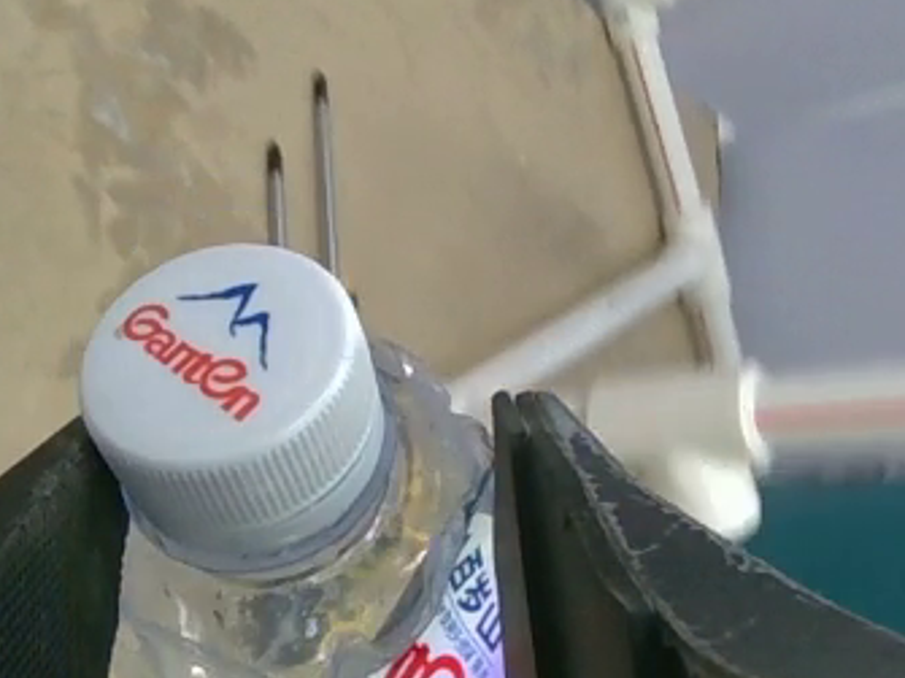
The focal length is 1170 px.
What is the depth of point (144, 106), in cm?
44.2
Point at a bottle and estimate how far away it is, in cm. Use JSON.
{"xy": [306, 649], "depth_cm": 13.7}
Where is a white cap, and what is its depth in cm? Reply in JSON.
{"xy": [228, 371], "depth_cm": 11.9}
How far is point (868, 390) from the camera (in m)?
0.38
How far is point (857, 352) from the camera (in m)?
0.87
